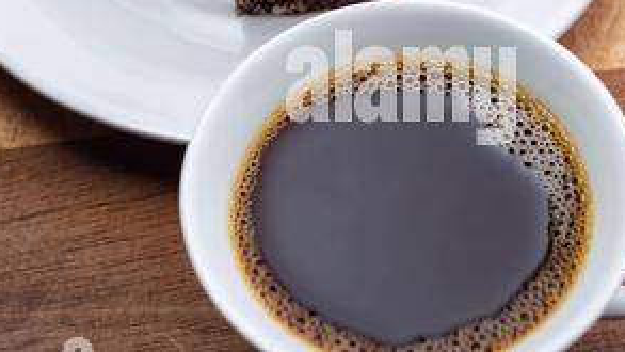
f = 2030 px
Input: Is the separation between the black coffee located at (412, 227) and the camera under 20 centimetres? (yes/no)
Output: No
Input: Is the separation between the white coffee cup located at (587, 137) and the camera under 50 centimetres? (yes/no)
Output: Yes
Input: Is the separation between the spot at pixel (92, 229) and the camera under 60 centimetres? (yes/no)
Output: Yes
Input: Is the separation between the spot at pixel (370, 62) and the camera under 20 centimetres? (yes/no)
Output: No
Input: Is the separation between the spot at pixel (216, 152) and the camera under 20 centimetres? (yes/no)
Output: No
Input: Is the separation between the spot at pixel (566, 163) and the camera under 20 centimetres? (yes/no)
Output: No
